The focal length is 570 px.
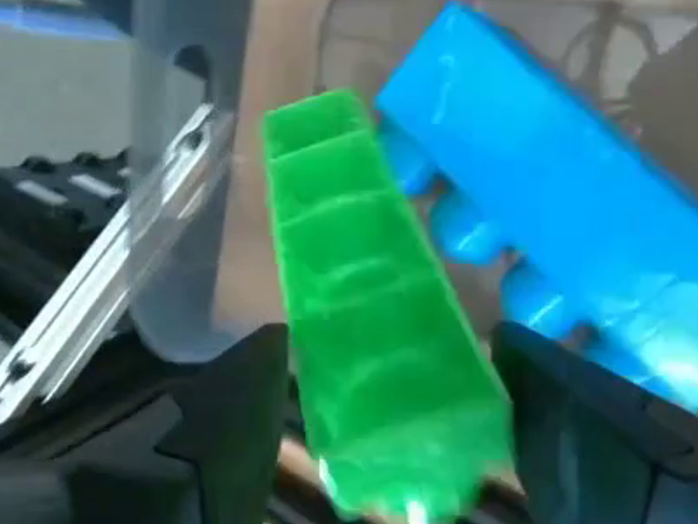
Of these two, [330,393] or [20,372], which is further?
[20,372]

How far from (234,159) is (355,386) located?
0.18 metres

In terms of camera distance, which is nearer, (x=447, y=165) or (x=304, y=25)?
(x=447, y=165)

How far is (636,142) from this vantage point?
176 millimetres

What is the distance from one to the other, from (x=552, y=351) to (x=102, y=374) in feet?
0.66

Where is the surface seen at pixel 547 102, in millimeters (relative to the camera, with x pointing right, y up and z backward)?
(52, 42, -149)

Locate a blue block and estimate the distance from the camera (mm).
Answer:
[595, 280], 153 mm

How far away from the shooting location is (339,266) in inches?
4.47

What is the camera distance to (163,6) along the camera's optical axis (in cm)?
15.8

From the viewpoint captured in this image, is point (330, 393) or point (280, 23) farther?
point (280, 23)

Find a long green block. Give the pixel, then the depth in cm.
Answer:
[377,330], 10.2 cm

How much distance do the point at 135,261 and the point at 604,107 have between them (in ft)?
0.52

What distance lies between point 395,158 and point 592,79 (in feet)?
0.22

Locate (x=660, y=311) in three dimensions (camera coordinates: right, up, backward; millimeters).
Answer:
(81, -13, -148)

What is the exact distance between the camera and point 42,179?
1.287ft

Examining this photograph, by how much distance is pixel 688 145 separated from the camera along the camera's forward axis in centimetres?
16.9

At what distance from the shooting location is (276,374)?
9.1 cm

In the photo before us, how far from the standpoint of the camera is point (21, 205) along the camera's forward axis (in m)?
0.36

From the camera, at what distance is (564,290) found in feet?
0.52
